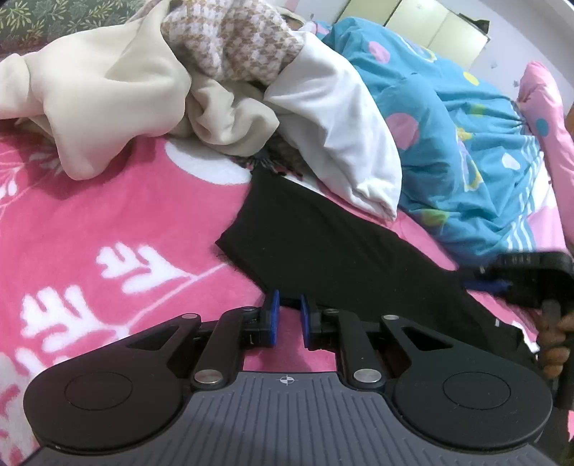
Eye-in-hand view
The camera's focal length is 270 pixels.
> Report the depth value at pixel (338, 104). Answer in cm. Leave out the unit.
25.0
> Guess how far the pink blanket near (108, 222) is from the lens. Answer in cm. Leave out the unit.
13.0
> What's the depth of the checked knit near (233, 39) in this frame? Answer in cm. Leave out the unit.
19.2
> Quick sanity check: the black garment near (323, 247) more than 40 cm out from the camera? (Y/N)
N.
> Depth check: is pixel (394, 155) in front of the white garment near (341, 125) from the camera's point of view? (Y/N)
N.
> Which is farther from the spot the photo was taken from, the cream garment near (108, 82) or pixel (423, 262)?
pixel (423, 262)
